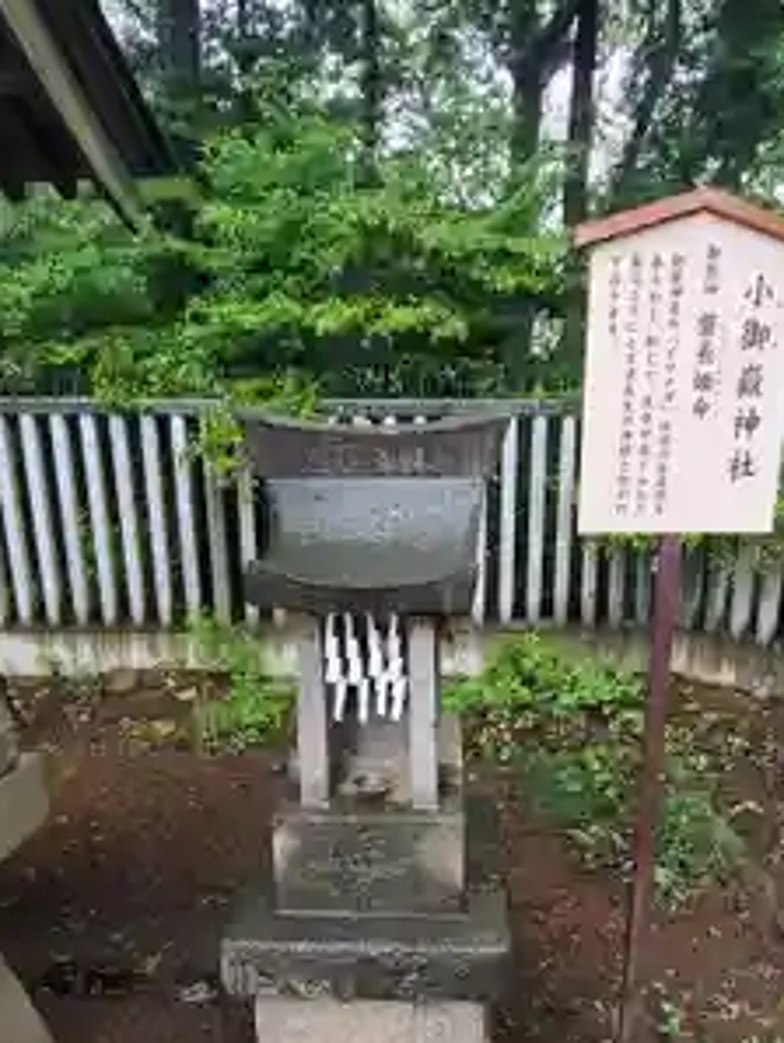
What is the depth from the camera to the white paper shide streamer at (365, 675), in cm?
252.9
